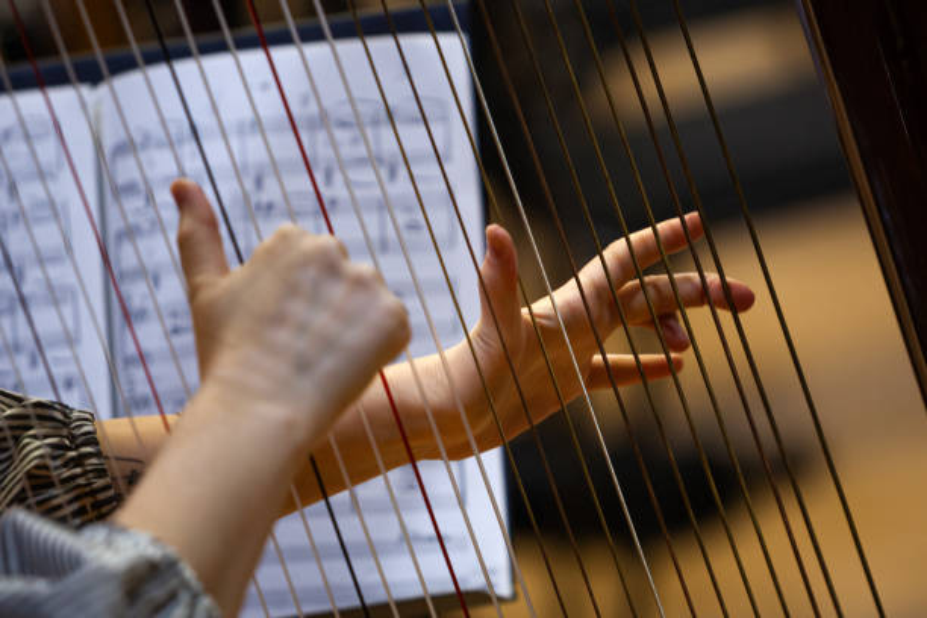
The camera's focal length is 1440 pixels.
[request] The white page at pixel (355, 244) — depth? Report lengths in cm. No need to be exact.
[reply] I'd estimate 77 centimetres.
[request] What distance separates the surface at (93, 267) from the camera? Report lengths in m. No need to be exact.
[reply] 0.78 metres.
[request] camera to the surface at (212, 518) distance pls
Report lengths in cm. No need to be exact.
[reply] 41 centimetres.
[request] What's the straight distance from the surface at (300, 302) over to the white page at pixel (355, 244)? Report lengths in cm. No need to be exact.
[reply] Best guess: 33 centimetres.
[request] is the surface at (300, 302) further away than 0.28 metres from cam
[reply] Yes.
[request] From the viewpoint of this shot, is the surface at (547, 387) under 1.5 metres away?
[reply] Yes.
